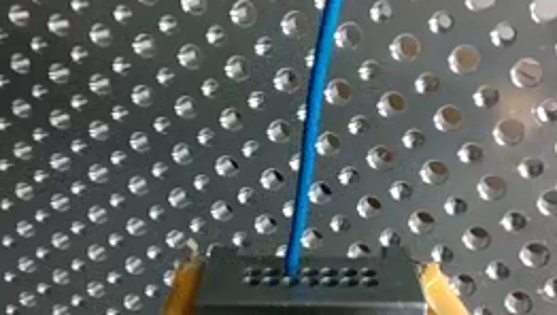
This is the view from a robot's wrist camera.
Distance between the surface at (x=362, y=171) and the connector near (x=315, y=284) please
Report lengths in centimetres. 11.3 cm
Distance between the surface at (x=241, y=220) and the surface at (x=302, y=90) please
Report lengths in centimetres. 6.2 cm
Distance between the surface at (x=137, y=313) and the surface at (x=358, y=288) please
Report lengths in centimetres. 20.0 cm
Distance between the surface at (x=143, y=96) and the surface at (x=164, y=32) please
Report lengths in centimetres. 2.9 cm
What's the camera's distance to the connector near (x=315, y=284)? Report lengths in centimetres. 12.7 cm
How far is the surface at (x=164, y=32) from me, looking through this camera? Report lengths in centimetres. 24.9 cm
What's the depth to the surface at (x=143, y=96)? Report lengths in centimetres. 26.2 cm
